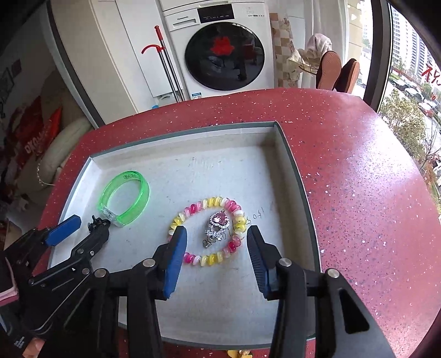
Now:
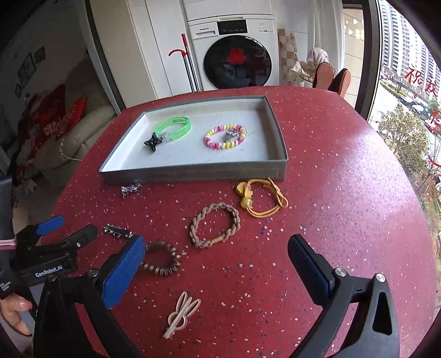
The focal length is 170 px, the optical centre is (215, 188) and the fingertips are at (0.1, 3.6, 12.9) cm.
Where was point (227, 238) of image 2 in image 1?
out of view
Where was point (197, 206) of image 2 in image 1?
out of view
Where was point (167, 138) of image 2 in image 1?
[115, 222]
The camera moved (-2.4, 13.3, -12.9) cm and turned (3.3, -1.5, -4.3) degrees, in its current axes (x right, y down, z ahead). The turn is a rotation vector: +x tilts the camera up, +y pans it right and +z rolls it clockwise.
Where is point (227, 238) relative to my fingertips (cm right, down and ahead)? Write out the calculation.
Same point in image 1: out of view, so can't triangulate
Depth by eye ~ 17.8 cm
Right of the camera ~ 1.3 cm
Down from the camera ~ 5.5 cm
From the fingertips = (right, down, depth) - fingertips = (1.3, 5.5, 17.8) - (0.1, 3.6, 12.9) = (1.2, 1.9, 4.9) cm
Would closing now pinch that exact spot? no
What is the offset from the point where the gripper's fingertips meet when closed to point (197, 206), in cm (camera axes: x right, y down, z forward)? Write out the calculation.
Same point in image 1: out of view, so can't triangulate
Depth by eye ~ 21.0 cm
Right of the camera = (x - centre x) * depth / focal length = (197 - 215) * 21.0 / 170 = -2.2 cm
Down from the camera = (y - centre y) * depth / focal length = (206 - 188) * 21.0 / 170 = 2.2 cm
From the fingertips = (right, down, depth) - fingertips = (-2.2, 2.2, 21.0) - (0.1, 3.6, 12.9) = (-2.3, -1.4, 8.1) cm
Would closing now pinch that exact spot? no
